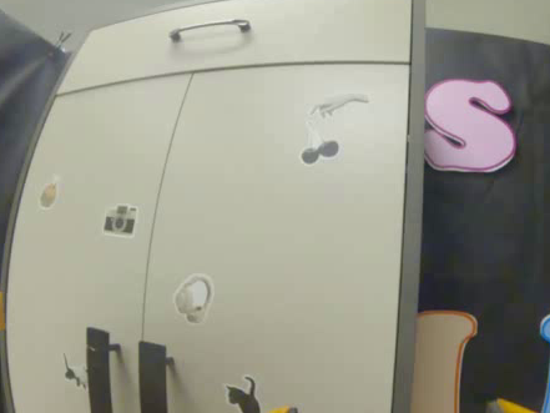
1. Depth estimate for the point at x=346, y=141, please. (in mm) Answer in a sentence.
The depth of the point at x=346, y=141 is 384 millimetres.
2. What's the distance between the point at x=361, y=277 and the point at x=346, y=141? (in mm) Answer in a sentence.
Going straight from the point at x=361, y=277 to the point at x=346, y=141 covers 150 millimetres.
3. Depth of the point at x=106, y=147 from the viewer? (in mm) Answer in a sentence.
From the lens, the point at x=106, y=147 is about 475 millimetres away.
4. How far is the point at x=475, y=46 away from the point at x=112, y=170? (in mm) Answer in a sentence.
The point at x=475, y=46 and the point at x=112, y=170 sit about 778 millimetres from each other.
